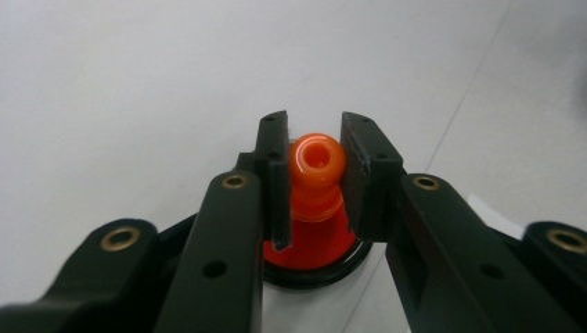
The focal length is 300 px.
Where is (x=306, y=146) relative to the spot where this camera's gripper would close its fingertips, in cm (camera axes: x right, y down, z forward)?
(0.0, -0.2, -0.8)

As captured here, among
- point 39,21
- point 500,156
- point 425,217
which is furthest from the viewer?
point 39,21

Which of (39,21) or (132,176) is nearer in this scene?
(132,176)

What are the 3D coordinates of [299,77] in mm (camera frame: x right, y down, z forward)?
(4, -56, 187)

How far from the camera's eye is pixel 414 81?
0.193 meters

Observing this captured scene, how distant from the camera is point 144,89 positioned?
17.1cm

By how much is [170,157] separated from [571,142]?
8.95 inches

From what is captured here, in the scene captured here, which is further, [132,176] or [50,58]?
[50,58]

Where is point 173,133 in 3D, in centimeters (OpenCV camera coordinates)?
(-6.3, -1.7, 15.8)

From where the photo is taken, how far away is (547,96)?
196 millimetres

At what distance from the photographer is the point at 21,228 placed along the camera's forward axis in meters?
0.126

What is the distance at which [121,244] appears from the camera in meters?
0.059

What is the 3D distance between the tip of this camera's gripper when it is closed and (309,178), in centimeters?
1.3

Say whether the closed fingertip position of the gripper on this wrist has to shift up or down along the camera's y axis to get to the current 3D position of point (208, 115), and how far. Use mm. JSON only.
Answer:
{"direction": "up", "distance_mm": 23}

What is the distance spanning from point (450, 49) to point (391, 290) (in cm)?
17.7

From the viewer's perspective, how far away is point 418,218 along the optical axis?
6.5cm

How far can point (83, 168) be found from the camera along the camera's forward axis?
0.469 ft

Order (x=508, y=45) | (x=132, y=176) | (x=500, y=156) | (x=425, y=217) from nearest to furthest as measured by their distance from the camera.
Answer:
(x=425, y=217)
(x=132, y=176)
(x=500, y=156)
(x=508, y=45)

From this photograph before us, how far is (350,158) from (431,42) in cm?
17.1

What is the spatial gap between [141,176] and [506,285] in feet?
0.472

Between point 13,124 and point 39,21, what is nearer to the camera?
point 13,124

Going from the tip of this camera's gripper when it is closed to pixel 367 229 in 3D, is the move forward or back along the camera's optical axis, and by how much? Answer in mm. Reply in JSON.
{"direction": "back", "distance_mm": 22}

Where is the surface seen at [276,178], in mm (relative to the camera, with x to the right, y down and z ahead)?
(-5, 3, 78)

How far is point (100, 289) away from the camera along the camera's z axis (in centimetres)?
4.7

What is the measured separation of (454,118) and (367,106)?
53mm

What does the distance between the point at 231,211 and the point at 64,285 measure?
3.1cm

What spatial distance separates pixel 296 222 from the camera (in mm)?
126
